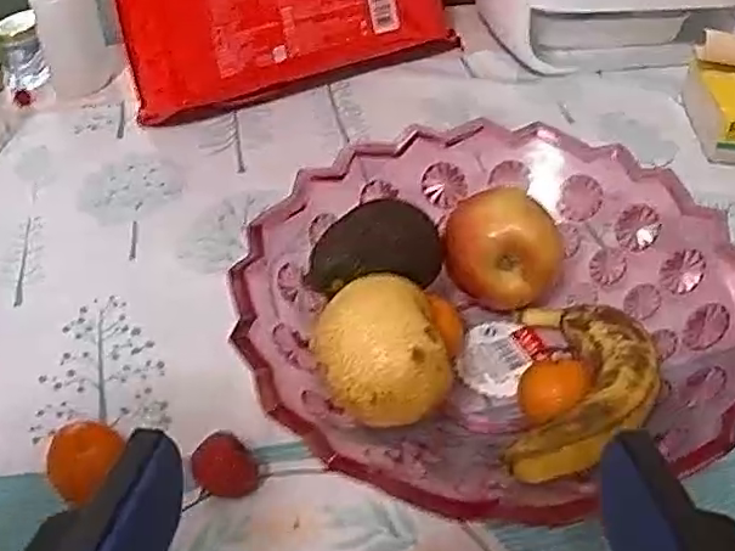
[request] To retreat from the red-yellow apple, should a gripper at the image's centre head left or right in the picture? Format: JSON
[reply] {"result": "left"}
[request] If I flick the pink fruit plate at <652, 254> sideways toward whichever left-or-right border of the image is closest, does it go right or left? Format: JSON
[reply] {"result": "right"}
[request] Which way must the camera pan, left or right, for the red-yellow apple to leave the frame without ever passing the middle? Format: JSON
[reply] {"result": "left"}
